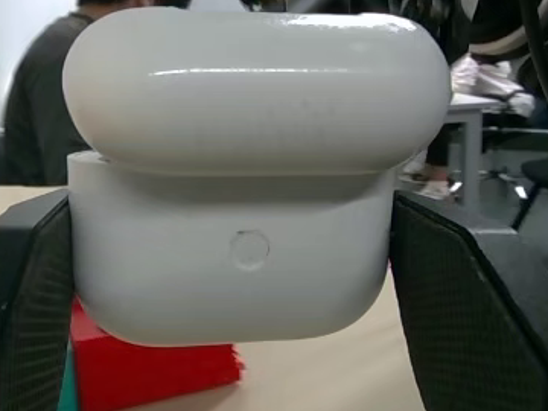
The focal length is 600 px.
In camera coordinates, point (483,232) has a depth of 8.2cm.
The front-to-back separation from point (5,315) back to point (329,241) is 2.9cm.
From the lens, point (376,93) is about 8.0cm away.
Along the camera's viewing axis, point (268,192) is 8.8cm out.
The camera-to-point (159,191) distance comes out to 8.5cm.
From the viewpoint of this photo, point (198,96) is 7.6cm away.
